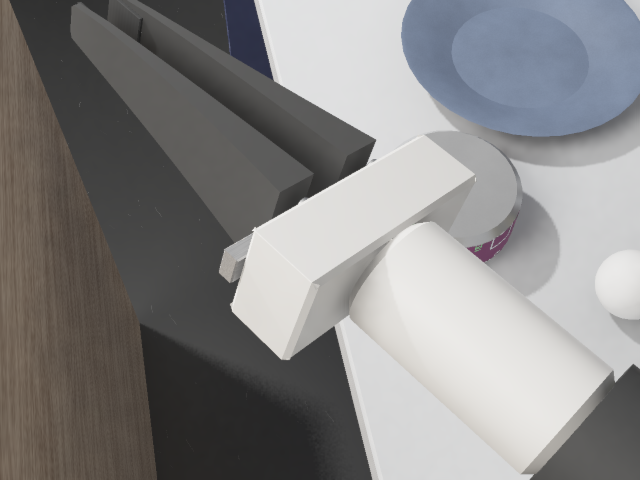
How far away from the viewer does the point at x=520, y=194 sit? I need it in centimeters. Answer: ~49.8 centimetres
Work out how far the point at x=486, y=357 is from the camera's viewpoint. I need it in centimeters. Answer: ~23.8 centimetres
Find the depth of the point at x=355, y=141. I need it in centimeters. Answer: ~28.2 centimetres
quick q: the plate at x=526, y=61 under 84 centimetres from the cam? Answer: yes
Depth ordering question: the point at x=512, y=402 in front of the point at x=557, y=55 relative to the camera? Answer: yes
